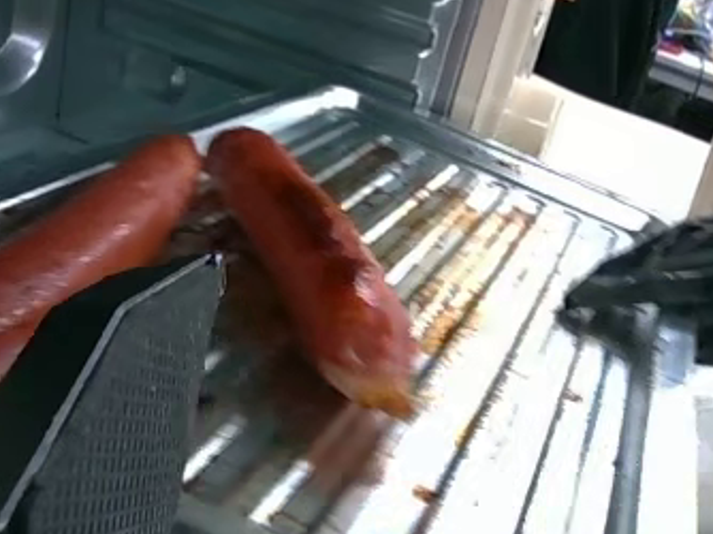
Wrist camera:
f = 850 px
Q1. Compared to point (349, 460), how much farther from the lens is point (381, 35)? No need to be exact.
A1. Approximately 0.21m.

Q2. How far apart are point (690, 289) and the tray seen at (466, 447) in real space, point to point? No need to be exact.
A2. Approximately 0.07m.

Q3. depth of the tray seen at (466, 447)
No need to be exact.
A3. Approximately 0.19m.

Q4. i need the depth for point (690, 289)
No need to be exact.
A4. Approximately 0.21m.

Q5. Identify whichever of point (511, 492) and point (351, 253) lies farther from the camera.
A5. Point (351, 253).

Q6. Checking: how far is point (156, 387) from point (511, 492)? No need to be exact.
A6. Approximately 0.11m.

